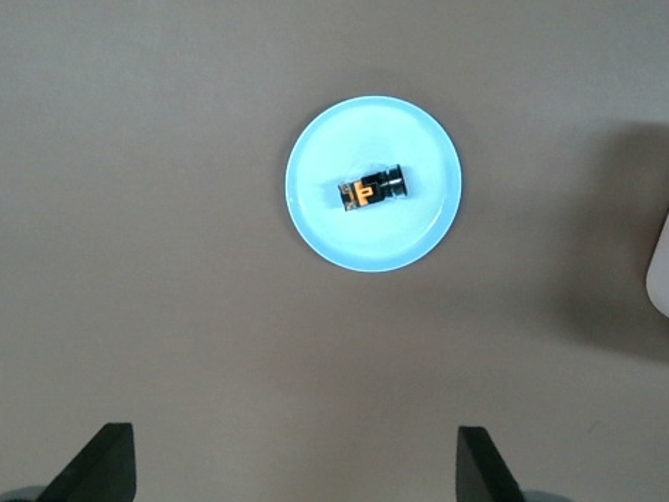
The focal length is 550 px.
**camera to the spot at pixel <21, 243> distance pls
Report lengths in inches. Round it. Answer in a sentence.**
The distance from the camera to the spot at pixel <21, 243> is 24 in.

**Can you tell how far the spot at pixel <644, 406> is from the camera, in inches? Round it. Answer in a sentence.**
The estimated depth of the spot at pixel <644, 406> from the camera is 26 in.

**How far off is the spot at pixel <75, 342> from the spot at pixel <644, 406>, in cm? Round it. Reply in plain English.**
Straight-line distance, the spot at pixel <644, 406> to the spot at pixel <75, 342>: 68 cm.

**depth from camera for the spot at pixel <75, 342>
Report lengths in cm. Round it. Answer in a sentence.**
Relative to the camera, the spot at pixel <75, 342> sits at a depth of 64 cm.

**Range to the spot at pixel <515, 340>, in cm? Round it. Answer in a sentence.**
The distance from the camera to the spot at pixel <515, 340> is 63 cm.

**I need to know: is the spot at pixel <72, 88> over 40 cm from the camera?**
yes

